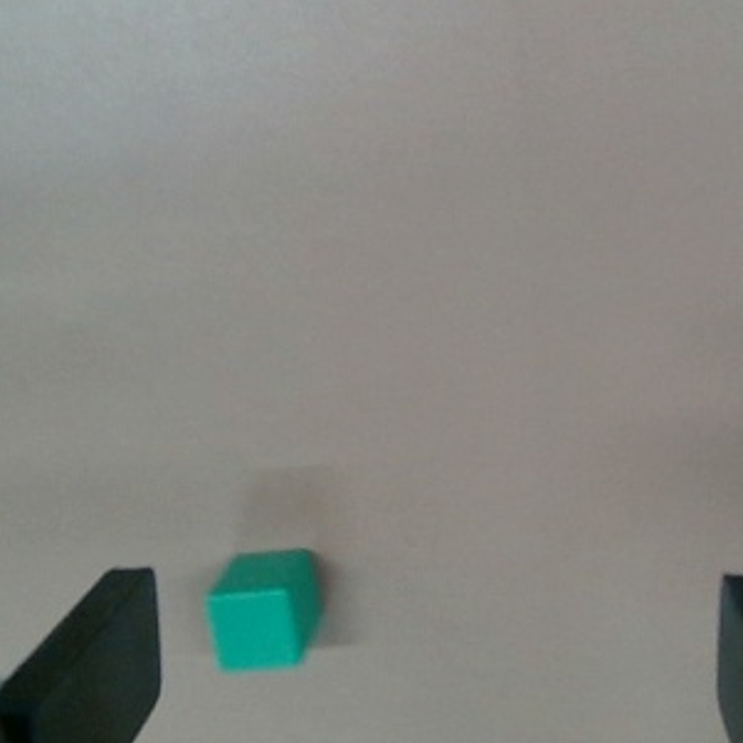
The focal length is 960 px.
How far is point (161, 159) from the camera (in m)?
0.547
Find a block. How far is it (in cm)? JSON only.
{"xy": [267, 591], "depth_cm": 53.8}
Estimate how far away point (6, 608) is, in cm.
60.2
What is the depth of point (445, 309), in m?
0.553
